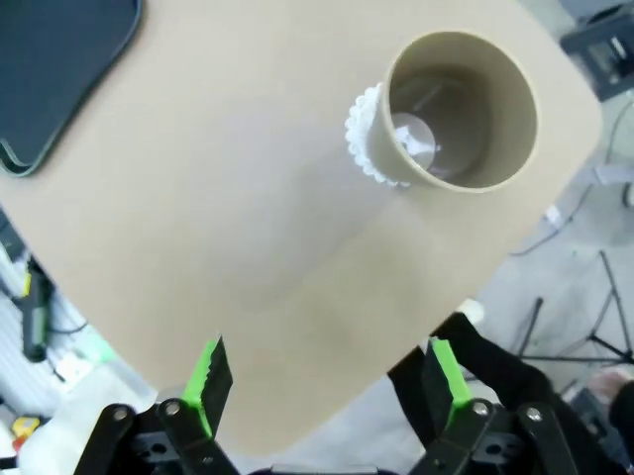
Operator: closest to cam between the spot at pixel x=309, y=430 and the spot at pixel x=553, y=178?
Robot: the spot at pixel x=553, y=178
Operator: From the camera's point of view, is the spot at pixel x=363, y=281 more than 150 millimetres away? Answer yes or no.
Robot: yes
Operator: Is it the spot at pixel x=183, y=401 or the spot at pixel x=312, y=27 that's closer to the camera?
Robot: the spot at pixel x=183, y=401
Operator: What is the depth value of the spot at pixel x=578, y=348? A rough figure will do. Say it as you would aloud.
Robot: one thousand two hundred forty-five millimetres
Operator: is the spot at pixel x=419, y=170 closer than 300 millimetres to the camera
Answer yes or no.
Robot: yes
